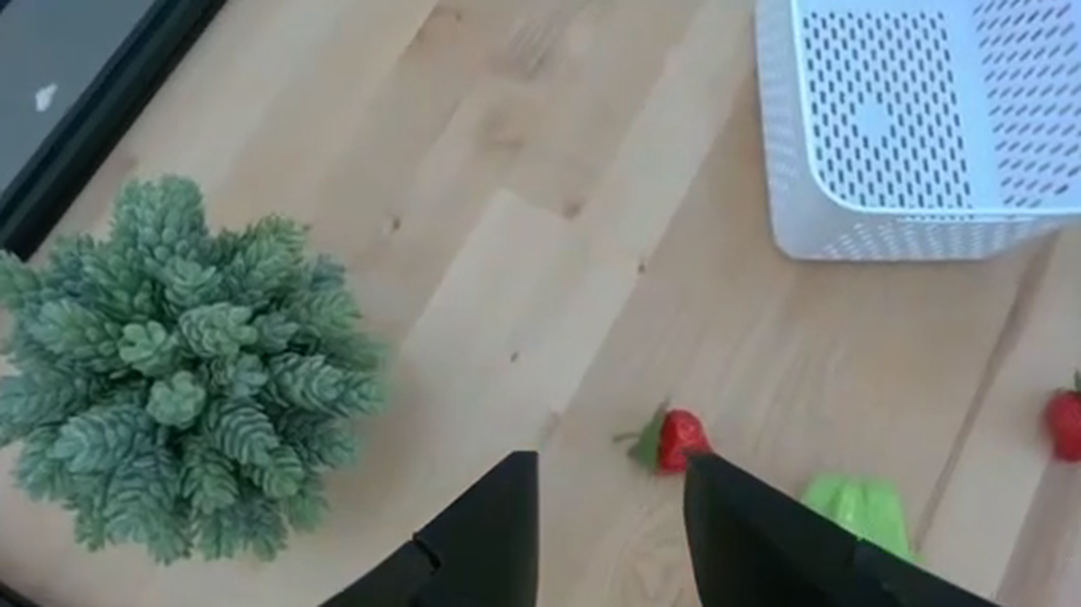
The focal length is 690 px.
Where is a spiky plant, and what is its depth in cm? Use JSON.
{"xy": [195, 383], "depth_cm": 23.3}
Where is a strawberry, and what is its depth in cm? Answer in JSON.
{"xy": [669, 439], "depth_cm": 33.6}
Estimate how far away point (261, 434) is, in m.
0.242
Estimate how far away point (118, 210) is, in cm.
26.3
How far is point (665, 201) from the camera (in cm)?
38.7
